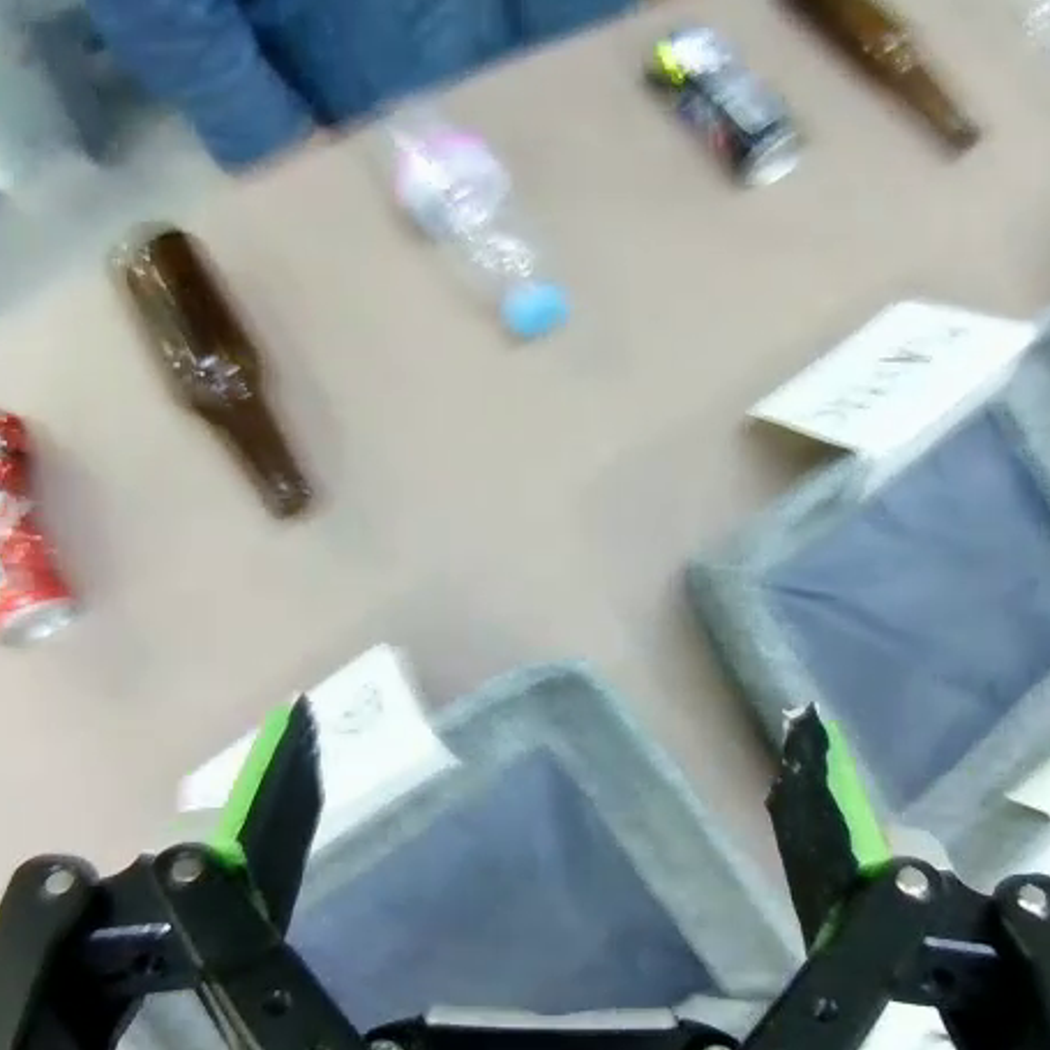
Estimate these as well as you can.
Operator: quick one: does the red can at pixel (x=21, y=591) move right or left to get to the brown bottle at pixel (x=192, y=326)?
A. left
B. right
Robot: B
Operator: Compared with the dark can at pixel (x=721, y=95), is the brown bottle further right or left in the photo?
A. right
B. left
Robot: B
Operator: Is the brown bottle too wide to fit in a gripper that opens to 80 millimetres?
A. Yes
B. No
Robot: B
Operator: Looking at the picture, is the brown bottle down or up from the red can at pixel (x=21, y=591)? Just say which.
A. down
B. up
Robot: B
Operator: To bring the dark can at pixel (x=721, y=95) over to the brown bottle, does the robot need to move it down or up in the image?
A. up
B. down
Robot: B
